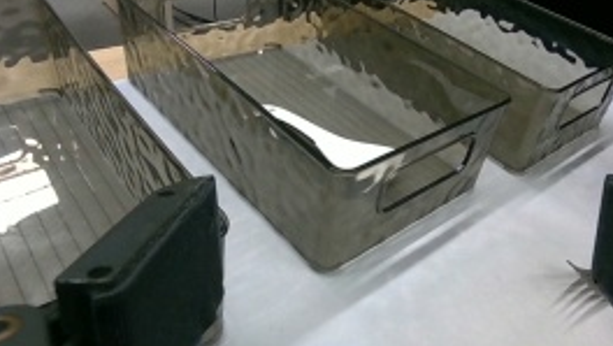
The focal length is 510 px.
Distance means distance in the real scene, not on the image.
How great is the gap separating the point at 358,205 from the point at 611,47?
0.316 meters

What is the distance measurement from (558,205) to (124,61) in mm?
377

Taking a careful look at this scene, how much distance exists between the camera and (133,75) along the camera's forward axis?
415mm

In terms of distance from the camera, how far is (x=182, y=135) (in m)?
0.375

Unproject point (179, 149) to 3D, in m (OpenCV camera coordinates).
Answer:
(-0.087, -0.016, 0.366)

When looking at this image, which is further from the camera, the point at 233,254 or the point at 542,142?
the point at 542,142

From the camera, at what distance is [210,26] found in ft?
1.488

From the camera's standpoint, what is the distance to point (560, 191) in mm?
365

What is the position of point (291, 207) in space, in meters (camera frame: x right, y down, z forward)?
(-0.007, 0.019, 0.283)

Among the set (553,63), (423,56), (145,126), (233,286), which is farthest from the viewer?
(553,63)

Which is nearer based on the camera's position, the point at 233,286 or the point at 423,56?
the point at 233,286

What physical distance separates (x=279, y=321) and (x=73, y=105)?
0.737ft

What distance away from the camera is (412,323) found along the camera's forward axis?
0.265m

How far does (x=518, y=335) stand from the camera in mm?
263

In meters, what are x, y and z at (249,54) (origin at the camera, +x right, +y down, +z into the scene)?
(-0.052, -0.112, 0.485)

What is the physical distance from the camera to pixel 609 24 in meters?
0.808

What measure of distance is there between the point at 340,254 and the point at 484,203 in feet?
0.418

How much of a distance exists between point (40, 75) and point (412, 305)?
0.307 meters

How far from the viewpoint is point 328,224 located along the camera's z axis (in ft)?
0.860

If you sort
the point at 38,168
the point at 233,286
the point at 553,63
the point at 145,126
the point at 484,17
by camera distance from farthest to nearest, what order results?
the point at 484,17 > the point at 553,63 > the point at 38,168 > the point at 233,286 > the point at 145,126

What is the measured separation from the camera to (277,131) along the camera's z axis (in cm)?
26.6

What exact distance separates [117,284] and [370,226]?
22.6cm

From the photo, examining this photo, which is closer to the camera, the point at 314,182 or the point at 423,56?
the point at 314,182
